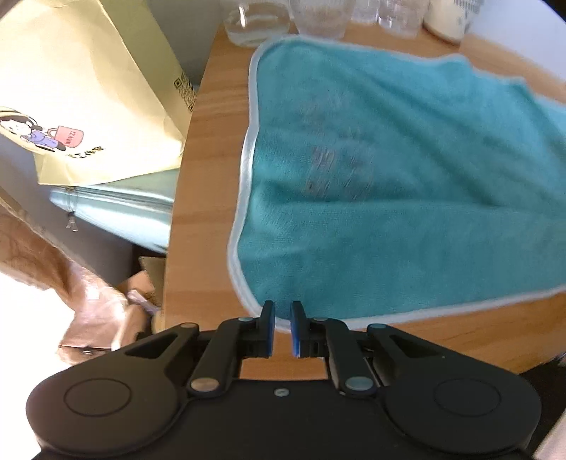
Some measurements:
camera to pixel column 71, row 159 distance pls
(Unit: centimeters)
27.6 centimeters

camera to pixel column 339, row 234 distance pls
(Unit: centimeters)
20.1 centimeters

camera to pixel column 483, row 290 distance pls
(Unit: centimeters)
18.4 centimeters

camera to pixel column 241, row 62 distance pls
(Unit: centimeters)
25.8 centimeters

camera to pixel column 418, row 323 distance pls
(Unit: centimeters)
18.4 centimeters

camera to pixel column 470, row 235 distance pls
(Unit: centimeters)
19.6 centimeters

